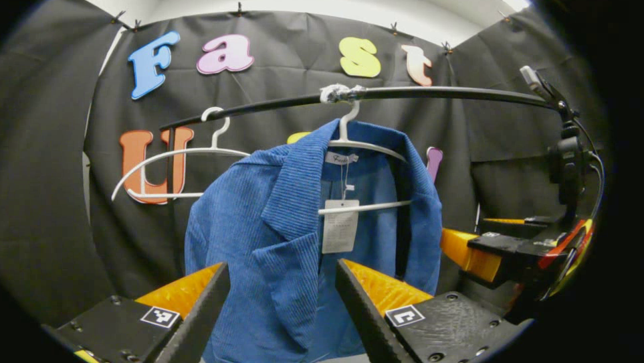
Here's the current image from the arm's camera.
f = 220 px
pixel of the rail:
(447, 94)
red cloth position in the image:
Red cloth not visible
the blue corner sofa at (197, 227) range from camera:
Blue corner sofa not found
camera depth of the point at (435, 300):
7.8 cm
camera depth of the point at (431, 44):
77.4 cm
